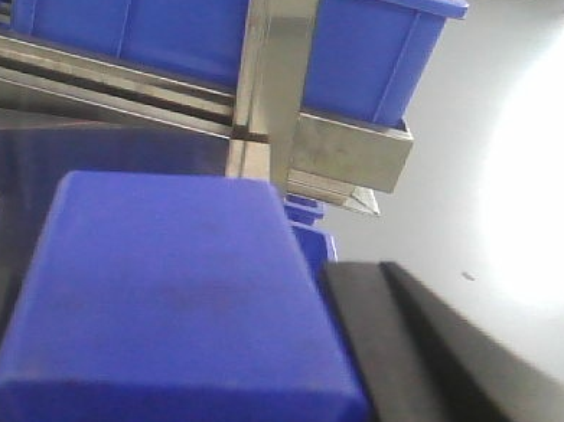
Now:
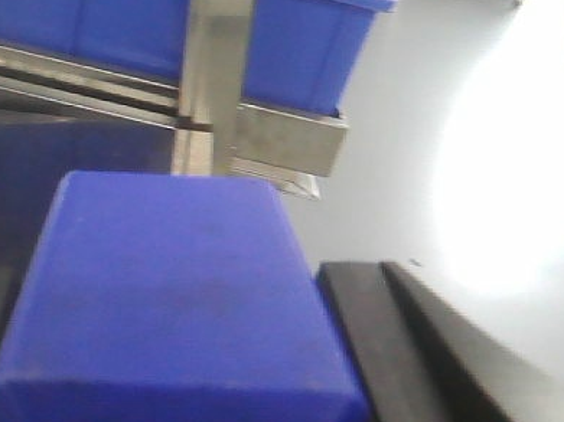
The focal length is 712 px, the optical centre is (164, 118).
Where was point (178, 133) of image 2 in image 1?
[233, 143]
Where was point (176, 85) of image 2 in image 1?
[232, 92]
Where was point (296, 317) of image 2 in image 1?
on the gripper
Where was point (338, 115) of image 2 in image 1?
[403, 128]
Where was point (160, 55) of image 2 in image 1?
[215, 60]
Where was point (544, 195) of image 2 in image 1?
out of view
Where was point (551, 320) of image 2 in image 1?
out of view
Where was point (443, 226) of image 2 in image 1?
[494, 238]
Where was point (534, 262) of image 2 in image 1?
out of view
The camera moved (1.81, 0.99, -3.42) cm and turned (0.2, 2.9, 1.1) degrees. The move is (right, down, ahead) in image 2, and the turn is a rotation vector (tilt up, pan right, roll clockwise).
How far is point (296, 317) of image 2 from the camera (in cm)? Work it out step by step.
Match in image 1: it moves with the camera, so can't triangulate
Estimated depth: about 8.8 cm
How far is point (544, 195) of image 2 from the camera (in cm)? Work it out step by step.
Match in image 1: out of view, so can't triangulate
Estimated depth: about 256.9 cm
